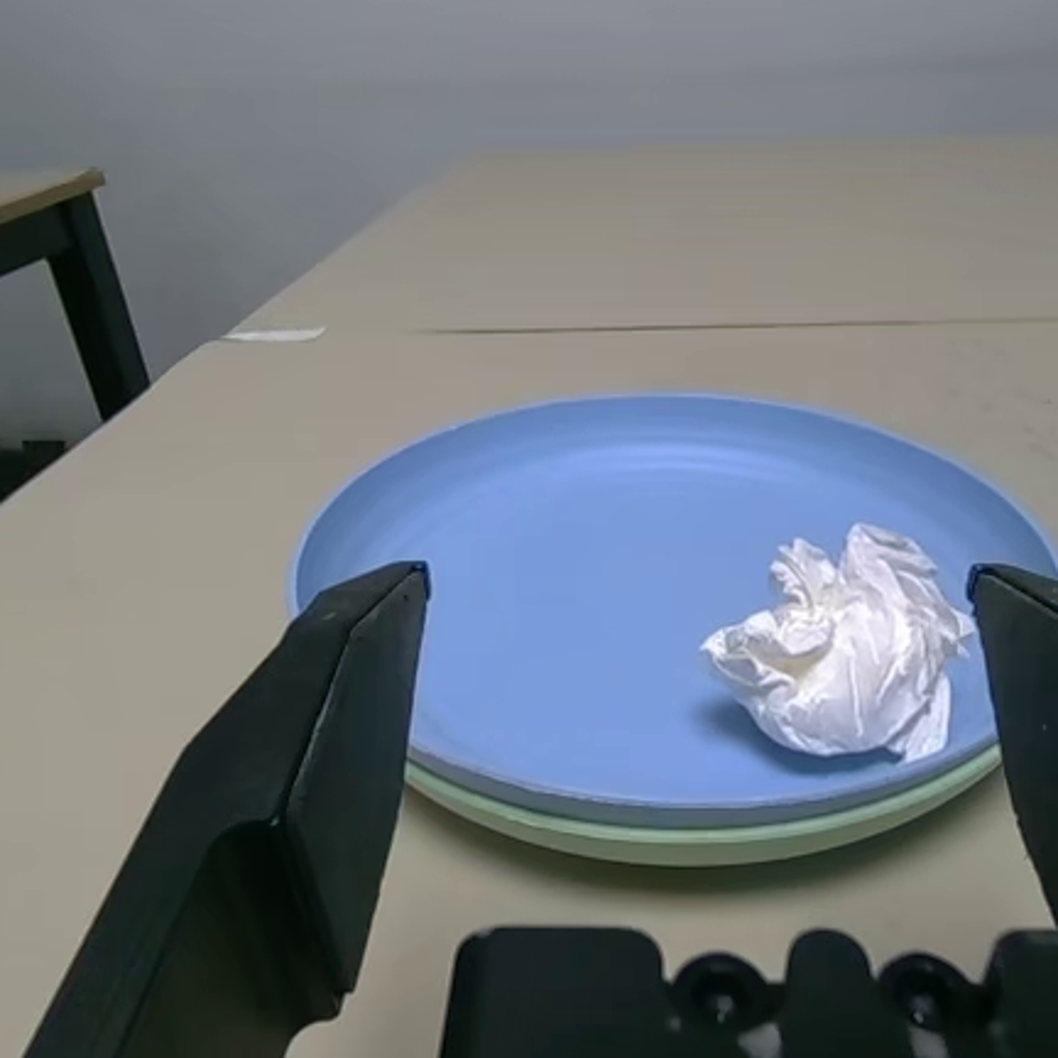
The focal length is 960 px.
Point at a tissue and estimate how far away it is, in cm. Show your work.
Position in the image: (836, 669)
Opposite edges: (759, 727), (936, 588)
Span in pixels = √((936 - 759)² + (727 - 588)²) = 225 px
Physical span ≈ 4.7 cm
Distance = focal length · physical span / span in pixels = 960 · 4.7 / 225 = 20.1 cm
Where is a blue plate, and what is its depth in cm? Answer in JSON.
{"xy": [591, 535], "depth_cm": 29.0}
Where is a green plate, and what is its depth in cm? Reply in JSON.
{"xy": [623, 843], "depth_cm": 17.5}
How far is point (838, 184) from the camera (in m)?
0.805
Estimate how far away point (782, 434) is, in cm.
31.5
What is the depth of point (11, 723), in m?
0.239
